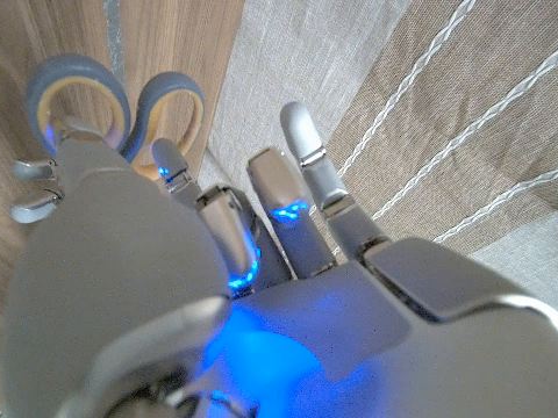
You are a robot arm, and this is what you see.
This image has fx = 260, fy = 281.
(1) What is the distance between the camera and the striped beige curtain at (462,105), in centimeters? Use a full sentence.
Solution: The camera sees the striped beige curtain at (462,105) at a depth of 39.1 cm.
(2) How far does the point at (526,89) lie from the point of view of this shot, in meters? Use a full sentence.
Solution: The camera sees the point at (526,89) at a depth of 0.353 m.
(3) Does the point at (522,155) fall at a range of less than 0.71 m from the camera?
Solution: yep
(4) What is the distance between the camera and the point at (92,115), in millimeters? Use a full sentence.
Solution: Relative to the camera, the point at (92,115) sits at a depth of 283 mm.
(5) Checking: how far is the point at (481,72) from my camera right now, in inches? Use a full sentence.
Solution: Measured from the camera, the point at (481,72) is 14.2 in away.
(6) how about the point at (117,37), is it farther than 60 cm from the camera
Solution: nope
